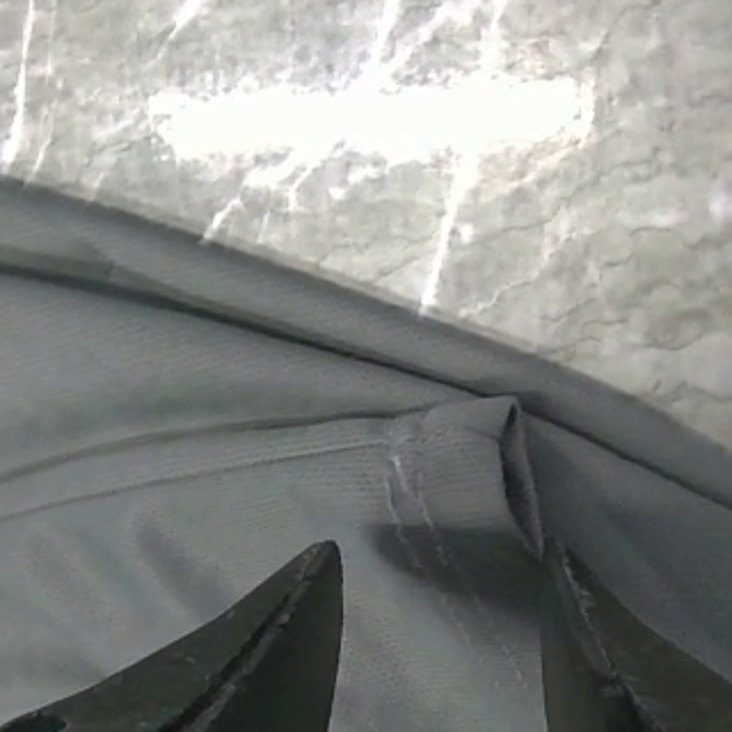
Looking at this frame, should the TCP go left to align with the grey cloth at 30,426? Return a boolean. True
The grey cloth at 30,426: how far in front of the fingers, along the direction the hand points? That'd be 0.052 metres.
